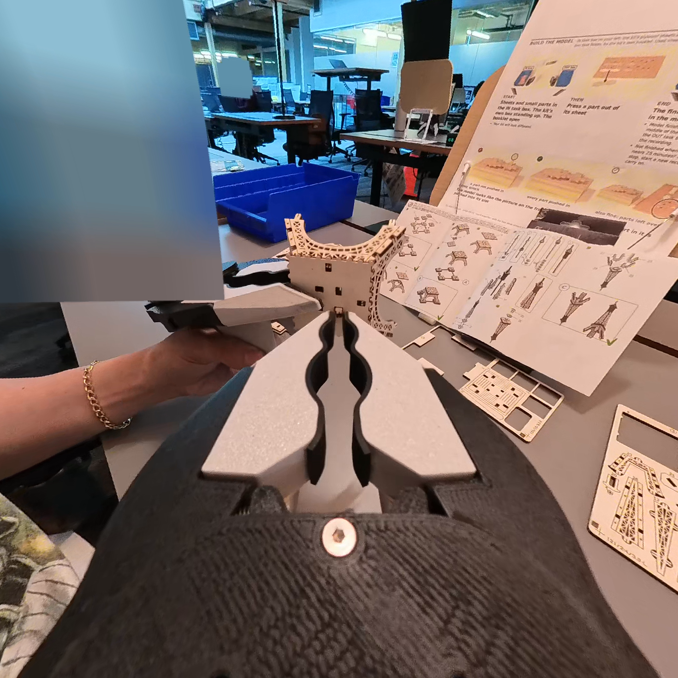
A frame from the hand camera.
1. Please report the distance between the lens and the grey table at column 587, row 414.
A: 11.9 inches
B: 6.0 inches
A
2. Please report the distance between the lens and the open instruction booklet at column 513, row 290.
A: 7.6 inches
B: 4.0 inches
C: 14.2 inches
C
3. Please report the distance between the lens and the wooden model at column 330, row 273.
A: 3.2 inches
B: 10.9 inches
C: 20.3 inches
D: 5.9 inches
D
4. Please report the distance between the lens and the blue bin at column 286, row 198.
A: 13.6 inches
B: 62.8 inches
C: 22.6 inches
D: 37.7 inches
C
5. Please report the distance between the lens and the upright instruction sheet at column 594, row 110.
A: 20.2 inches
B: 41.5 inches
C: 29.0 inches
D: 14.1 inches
D
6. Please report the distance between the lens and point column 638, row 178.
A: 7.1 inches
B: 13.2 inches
B
